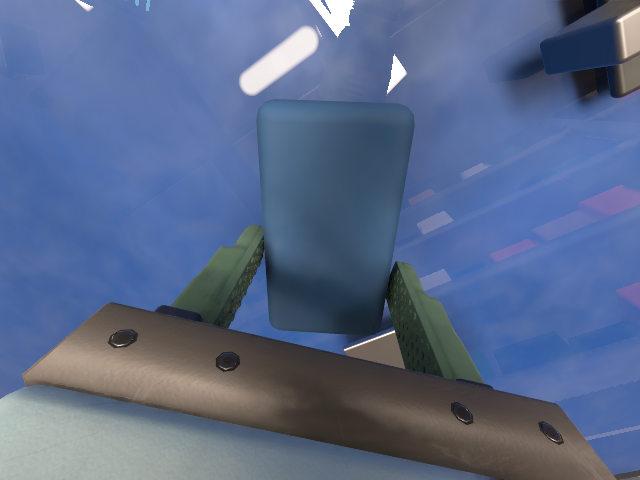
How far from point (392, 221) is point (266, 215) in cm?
5.7

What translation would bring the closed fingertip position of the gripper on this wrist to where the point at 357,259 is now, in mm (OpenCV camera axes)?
(13, -2, -21)

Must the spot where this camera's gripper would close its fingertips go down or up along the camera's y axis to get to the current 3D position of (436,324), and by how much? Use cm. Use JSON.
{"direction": "down", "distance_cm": 2.2}

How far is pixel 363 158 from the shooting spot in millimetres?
111

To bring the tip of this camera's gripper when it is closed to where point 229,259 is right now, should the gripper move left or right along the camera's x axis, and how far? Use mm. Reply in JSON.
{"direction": "left", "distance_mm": 40}

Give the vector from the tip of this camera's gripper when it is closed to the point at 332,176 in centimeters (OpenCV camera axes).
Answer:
(0.1, -3.7, -3.8)

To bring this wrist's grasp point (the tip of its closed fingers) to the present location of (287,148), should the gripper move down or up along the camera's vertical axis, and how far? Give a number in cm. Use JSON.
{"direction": "up", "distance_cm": 4.8}

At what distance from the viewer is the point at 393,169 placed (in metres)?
0.112

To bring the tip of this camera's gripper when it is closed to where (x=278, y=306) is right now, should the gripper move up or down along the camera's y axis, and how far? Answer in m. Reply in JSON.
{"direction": "down", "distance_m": 0.024}

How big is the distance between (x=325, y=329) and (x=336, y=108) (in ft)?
0.360

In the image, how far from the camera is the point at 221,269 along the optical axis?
102 millimetres

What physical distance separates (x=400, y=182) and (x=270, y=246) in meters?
0.066

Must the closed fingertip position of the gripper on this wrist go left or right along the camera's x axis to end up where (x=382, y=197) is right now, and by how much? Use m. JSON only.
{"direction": "right", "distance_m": 0.022}

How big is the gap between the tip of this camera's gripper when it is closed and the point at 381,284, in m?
0.032

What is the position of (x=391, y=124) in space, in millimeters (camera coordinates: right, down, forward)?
(27, -44, 105)

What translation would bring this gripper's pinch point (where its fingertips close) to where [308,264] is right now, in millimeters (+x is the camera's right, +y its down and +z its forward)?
(-10, 1, -19)

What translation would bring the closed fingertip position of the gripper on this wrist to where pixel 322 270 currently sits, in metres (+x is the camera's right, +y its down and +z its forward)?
(-0.003, 0.004, -0.018)

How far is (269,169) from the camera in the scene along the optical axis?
0.115 m

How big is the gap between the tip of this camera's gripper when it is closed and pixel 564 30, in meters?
0.195

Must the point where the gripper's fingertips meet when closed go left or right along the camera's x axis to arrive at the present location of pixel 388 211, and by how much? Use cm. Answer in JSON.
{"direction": "right", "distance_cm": 2.5}
